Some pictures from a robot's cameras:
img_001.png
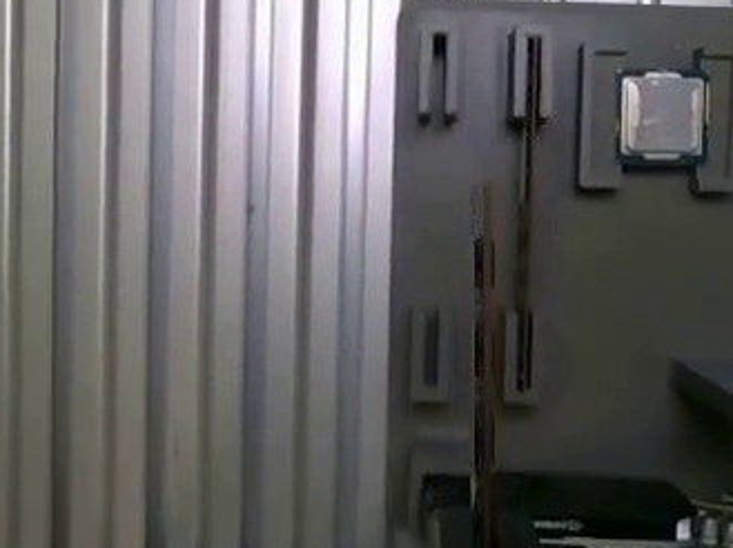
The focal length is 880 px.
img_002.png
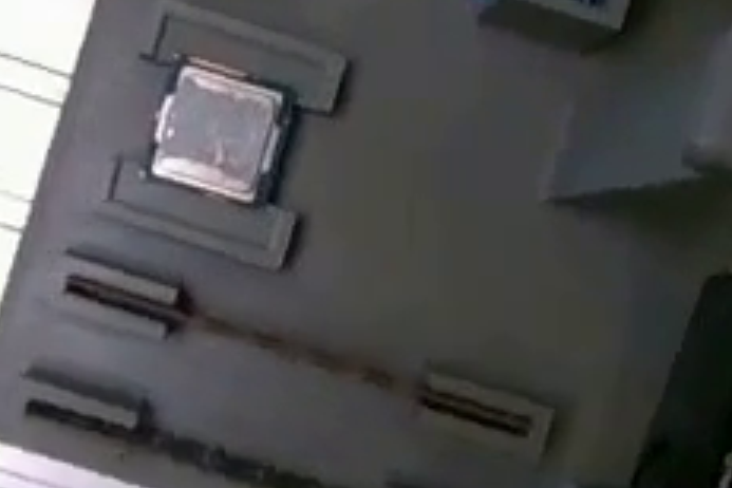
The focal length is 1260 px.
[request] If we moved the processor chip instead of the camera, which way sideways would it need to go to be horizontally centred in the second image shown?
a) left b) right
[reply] b) right
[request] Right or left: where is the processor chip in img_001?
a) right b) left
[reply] a) right
